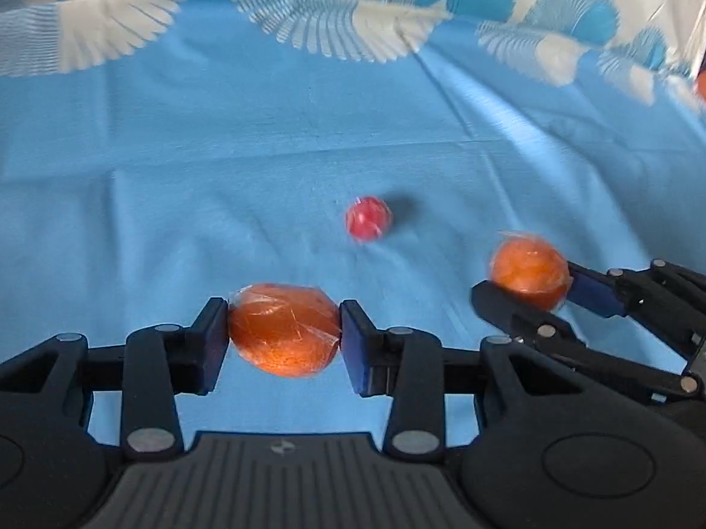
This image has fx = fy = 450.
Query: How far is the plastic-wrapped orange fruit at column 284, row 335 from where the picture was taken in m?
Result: 0.131
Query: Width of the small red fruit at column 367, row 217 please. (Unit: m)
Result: 0.032
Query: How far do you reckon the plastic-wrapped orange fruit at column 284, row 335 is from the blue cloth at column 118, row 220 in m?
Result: 0.175
